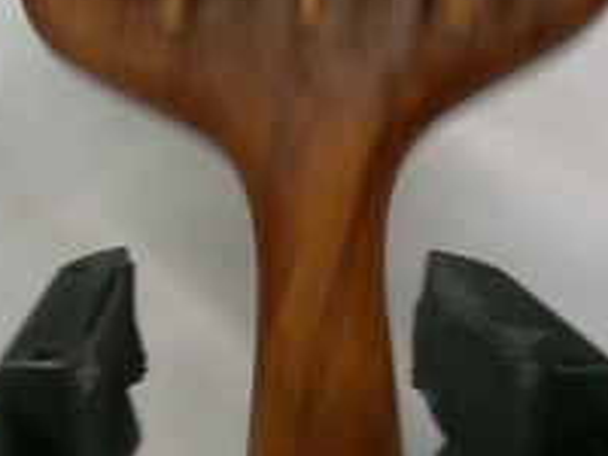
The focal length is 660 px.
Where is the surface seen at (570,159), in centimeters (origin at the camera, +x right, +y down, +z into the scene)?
(10.8, -2.8, 29.4)

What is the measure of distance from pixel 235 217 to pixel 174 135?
58 mm

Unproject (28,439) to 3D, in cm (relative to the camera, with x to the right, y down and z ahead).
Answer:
(-3.1, 2.4, 7.0)

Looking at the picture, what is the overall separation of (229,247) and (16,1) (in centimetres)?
22.5

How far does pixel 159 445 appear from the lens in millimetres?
191

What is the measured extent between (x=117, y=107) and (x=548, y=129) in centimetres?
19.2

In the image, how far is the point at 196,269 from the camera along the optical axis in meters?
0.239

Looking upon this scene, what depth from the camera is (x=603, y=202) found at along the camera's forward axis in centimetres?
27.8

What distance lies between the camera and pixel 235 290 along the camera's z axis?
0.233 m

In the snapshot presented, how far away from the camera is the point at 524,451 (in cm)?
7.7

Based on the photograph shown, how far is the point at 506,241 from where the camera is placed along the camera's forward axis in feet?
0.850

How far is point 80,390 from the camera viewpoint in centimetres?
7.0

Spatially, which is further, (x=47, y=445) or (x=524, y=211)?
(x=524, y=211)

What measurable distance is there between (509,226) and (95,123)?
180 millimetres

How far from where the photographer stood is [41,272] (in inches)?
9.13

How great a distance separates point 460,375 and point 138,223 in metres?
0.183

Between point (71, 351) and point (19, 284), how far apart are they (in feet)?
0.571

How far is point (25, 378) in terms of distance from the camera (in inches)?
2.71

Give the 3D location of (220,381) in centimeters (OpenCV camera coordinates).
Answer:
(-2.7, 4.9, 20.7)
